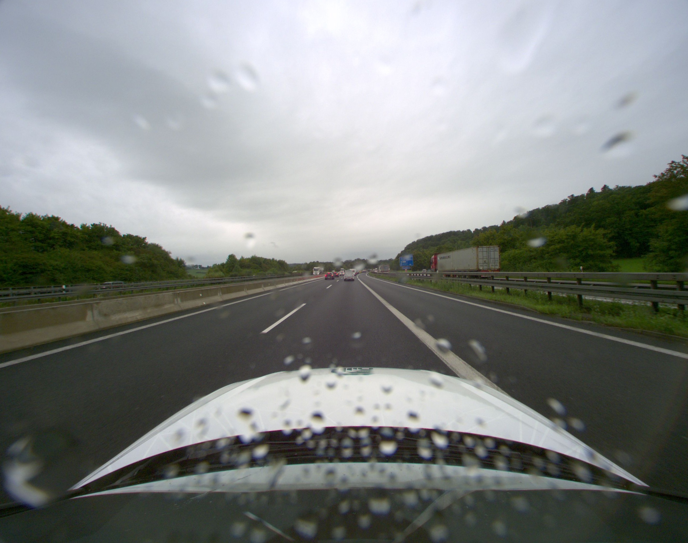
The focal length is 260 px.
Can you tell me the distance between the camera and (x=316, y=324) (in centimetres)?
759

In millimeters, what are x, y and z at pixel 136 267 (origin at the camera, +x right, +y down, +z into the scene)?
(-43390, -514, 52678)

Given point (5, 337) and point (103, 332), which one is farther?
point (103, 332)

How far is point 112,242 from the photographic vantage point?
5443 cm

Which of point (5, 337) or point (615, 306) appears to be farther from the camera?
point (615, 306)

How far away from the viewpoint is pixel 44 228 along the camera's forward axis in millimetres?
43309

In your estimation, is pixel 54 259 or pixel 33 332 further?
pixel 54 259

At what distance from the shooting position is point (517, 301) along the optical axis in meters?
10.7

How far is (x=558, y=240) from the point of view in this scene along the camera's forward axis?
31962 mm

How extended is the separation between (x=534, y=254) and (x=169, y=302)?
135 feet

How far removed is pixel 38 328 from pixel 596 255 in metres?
43.2

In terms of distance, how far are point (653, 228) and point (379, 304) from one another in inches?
1073

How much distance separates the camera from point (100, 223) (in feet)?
178

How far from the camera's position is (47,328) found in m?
6.11

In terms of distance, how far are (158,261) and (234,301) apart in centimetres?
6289

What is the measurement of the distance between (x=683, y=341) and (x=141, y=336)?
477 inches

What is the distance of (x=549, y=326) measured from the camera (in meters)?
6.81

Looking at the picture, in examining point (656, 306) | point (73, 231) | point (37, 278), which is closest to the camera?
point (656, 306)

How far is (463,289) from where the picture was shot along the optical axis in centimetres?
1609

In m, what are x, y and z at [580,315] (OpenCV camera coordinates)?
(6.99, 1.37, 7.76)

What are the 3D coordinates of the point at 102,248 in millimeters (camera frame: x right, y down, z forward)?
(-50395, -4370, 52726)

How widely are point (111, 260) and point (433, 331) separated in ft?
211

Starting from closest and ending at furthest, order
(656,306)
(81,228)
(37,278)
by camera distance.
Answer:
(656,306)
(37,278)
(81,228)
